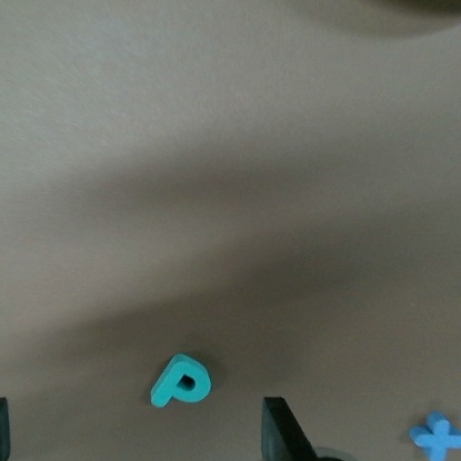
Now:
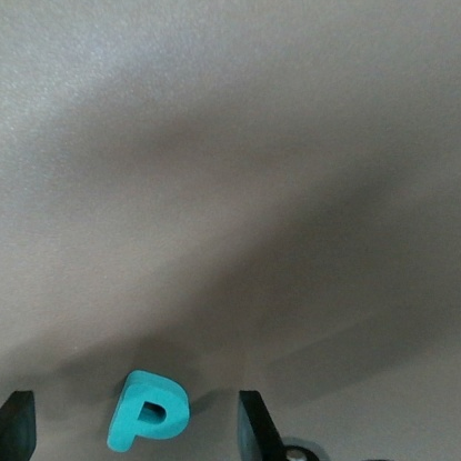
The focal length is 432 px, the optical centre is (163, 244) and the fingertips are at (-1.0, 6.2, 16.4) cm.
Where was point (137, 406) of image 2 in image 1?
[175, 378]
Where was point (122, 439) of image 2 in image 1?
[162, 399]
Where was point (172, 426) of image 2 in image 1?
[199, 392]
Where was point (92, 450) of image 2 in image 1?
[135, 404]
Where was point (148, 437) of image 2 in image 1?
[181, 399]
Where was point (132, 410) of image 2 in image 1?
[171, 380]
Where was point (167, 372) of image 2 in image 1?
[198, 357]
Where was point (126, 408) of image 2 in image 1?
[169, 376]
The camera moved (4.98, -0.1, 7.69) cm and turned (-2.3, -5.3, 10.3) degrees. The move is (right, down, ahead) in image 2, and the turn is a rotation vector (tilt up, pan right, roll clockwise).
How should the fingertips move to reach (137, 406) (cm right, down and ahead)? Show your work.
Same point in image 1: (175, 378)
Lens distortion: small
Without the rotation = (175, 378) rotated by (2.3, 5.3, -10.3) degrees = (237, 353)
Shift in x = 237 - 137 = 100 px
Pixels from centre = 237 - 163 = 74 px
Depth = (focal length * move right - pixels from centre * move ahead) / shift = (432 * 4.98 - 74 * 7.69) / 100 = (2151.36 - 569.06) / 100 = 1582.3 / 100 = 15.8 cm
Right of the camera = (x - centre x) * depth / focal length = (137 - 163) * 15.8 / 432 = -1.0 cm
Down from the camera = (y - centre y) * depth / focal length = (406 - 244) * 15.8 / 432 = 5.9 cm
Offset = (right, down, depth) - fingertips = (-1.0, 5.9, 15.8) - (-1.0, 6.2, 16.4) = (0.0, -0.3, -0.6) cm
If I closed now, would that point be between the fingertips? yes
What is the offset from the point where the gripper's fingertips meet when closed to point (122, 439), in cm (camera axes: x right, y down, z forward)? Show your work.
Same point in image 1: (162, 399)
Lens distortion: small
Without the rotation = (162, 399) rotated by (2.3, 5.3, -10.3) degrees = (228, 375)
Shift in x = 228 - 122 = 106 px
Pixels from centre = 228 - 163 = 65 px
Depth = (focal length * move right - pixels from centre * move ahead) / shift = (432 * 4.98 - 65 * 7.69) / 106 = (2151.36 - 499.85) / 106 = 1651.51 / 106 = 15.6 cm
Right of the camera = (x - centre x) * depth / focal length = (122 - 163) * 15.6 / 432 = -1.5 cm
Down from the camera = (y - centre y) * depth / focal length = (439 - 244) * 15.6 / 432 = 7.0 cm
Offset = (right, down, depth) - fingertips = (-1.5, 7.0, 15.6) - (-1.0, 6.2, 16.4) = (-0.5, 0.8, -0.8) cm
If I closed now, would that point be between the fingertips? yes
